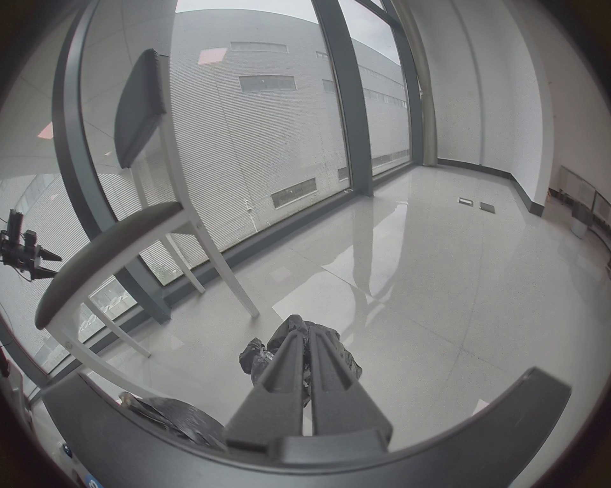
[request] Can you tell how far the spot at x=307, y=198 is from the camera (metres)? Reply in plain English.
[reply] The spot at x=307, y=198 appears at a camera distance of 1.052 meters.
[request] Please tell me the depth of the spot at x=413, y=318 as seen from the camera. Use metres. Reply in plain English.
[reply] The spot at x=413, y=318 sits 0.403 meters from the camera.
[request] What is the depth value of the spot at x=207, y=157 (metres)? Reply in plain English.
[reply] The spot at x=207, y=157 appears at a camera distance of 0.625 meters.
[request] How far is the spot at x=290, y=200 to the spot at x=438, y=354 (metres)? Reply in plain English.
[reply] A straight line from the spot at x=290, y=200 to the spot at x=438, y=354 would be 0.972 meters long.
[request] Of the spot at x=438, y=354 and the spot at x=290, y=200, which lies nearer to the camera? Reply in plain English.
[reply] Measured from the camera, the closer of the spot at x=438, y=354 and the spot at x=290, y=200 is the spot at x=438, y=354.
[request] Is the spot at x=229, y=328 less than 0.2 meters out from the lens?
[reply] no
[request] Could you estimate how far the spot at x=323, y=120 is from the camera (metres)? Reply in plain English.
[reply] Seen from the camera, the spot at x=323, y=120 lies at a depth of 0.923 meters.
